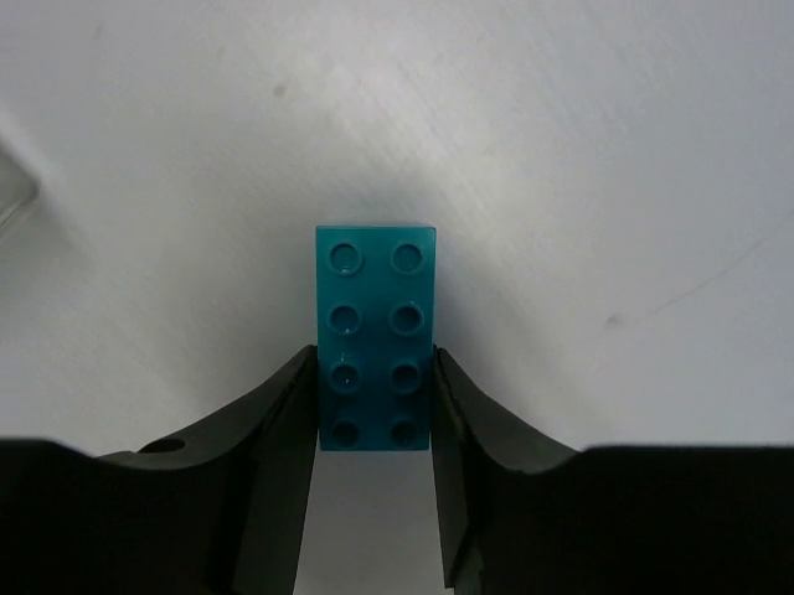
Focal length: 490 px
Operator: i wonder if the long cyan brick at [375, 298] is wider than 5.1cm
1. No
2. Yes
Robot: 1
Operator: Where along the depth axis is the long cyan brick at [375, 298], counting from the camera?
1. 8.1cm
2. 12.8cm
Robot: 2
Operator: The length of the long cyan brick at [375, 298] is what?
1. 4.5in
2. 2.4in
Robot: 2
